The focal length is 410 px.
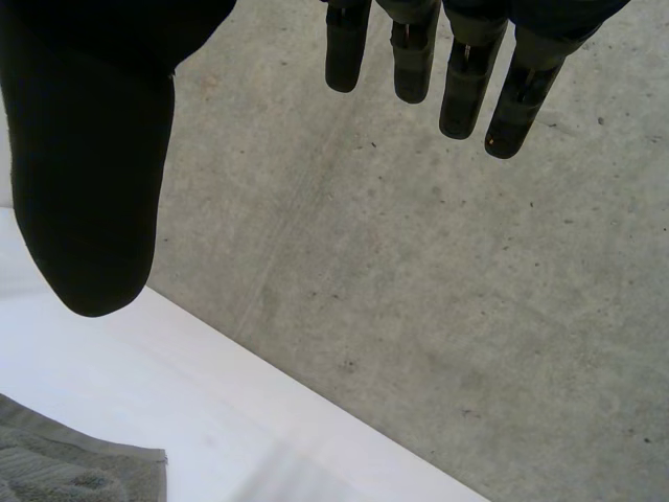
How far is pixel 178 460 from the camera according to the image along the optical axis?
1.456 ft

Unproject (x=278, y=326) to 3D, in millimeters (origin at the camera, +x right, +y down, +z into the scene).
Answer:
(-93, 142, 739)

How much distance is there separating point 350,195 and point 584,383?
46.4 centimetres

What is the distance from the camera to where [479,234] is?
0.648 m

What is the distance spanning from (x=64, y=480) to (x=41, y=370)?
17.4 centimetres

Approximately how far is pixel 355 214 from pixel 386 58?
0.262m

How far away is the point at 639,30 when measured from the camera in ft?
1.917

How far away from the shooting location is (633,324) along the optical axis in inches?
23.51

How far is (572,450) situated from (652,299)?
25.6cm

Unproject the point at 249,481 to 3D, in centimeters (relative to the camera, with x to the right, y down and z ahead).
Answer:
(-9.2, 26.5, 46.3)

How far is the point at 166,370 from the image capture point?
0.589 meters

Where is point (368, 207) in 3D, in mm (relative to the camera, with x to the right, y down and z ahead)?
(63, -67, 691)

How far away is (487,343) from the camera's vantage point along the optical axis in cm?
65.0

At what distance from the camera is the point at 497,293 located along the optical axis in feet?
2.113

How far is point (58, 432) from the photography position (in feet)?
1.359

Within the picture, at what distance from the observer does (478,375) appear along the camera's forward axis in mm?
655

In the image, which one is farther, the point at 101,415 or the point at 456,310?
the point at 456,310

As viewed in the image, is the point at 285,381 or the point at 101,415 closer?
the point at 101,415

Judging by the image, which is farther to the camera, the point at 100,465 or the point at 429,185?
the point at 429,185

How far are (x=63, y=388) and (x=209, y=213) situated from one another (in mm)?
379

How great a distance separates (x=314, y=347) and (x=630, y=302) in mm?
494
